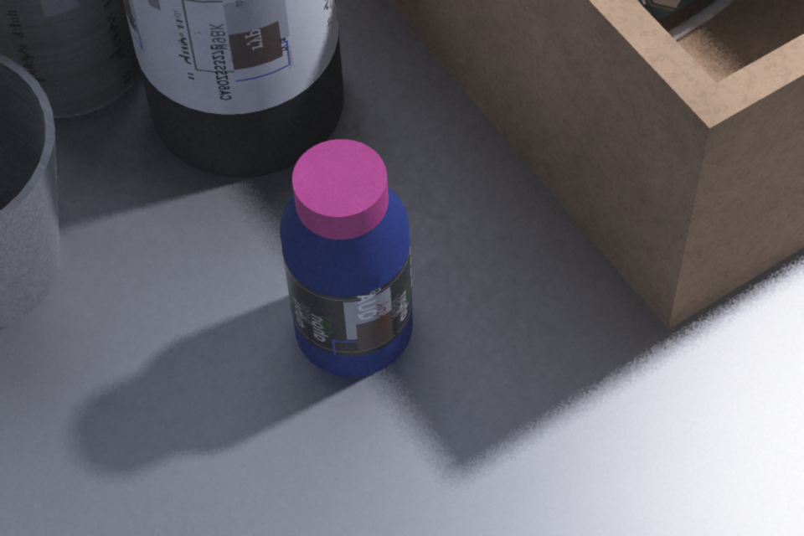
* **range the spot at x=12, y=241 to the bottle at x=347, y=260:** 4.5 inches
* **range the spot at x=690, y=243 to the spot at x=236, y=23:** 6.7 inches
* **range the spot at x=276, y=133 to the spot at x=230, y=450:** 4.8 inches
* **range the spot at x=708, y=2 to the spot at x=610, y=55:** 6.3 inches
